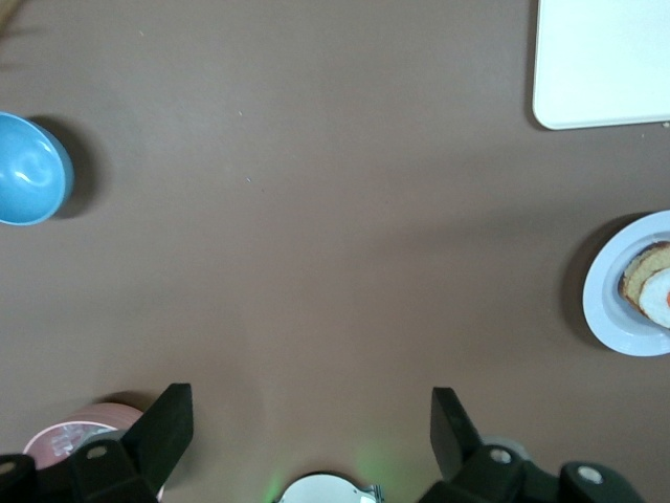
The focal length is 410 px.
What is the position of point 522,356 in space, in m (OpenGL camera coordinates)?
(0.289, -0.157, -0.631)

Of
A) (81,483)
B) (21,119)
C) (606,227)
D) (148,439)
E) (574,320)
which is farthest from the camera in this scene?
(574,320)

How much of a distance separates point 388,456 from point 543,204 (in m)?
0.47

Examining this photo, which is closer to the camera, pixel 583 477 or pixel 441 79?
pixel 583 477

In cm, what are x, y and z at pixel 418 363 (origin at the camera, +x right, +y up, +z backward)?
(12.4, -16.6, -62.9)

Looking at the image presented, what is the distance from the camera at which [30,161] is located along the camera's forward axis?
52.6 cm

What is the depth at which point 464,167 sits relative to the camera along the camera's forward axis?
0.55 meters

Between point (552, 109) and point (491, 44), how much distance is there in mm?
116

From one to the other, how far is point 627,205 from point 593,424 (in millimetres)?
367

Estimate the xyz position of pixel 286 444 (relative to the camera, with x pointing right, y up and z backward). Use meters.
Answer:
(-0.086, -0.312, -0.669)

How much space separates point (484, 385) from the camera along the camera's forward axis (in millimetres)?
643

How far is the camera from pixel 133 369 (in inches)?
24.57

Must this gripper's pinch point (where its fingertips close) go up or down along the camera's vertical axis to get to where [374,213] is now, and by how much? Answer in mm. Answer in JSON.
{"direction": "up", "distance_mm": 121}

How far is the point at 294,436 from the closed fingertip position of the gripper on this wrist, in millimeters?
555

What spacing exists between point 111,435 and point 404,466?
464mm

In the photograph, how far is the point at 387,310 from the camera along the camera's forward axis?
1.980ft

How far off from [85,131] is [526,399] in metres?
0.76

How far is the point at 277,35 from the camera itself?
497 mm

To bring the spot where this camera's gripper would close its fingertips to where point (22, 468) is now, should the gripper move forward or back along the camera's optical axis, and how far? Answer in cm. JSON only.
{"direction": "back", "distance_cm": 6.6}

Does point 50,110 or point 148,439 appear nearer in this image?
point 148,439

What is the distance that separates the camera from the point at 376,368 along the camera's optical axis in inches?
24.84

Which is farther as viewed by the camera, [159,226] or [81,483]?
[159,226]

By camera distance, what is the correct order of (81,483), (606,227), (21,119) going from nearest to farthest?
(81,483)
(21,119)
(606,227)

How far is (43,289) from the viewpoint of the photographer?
0.58m

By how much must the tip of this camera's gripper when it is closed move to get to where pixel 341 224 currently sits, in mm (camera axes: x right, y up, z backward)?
(15, 106, -401)

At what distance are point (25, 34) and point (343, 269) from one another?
1.623 ft

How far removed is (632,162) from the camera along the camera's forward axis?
54.9 cm
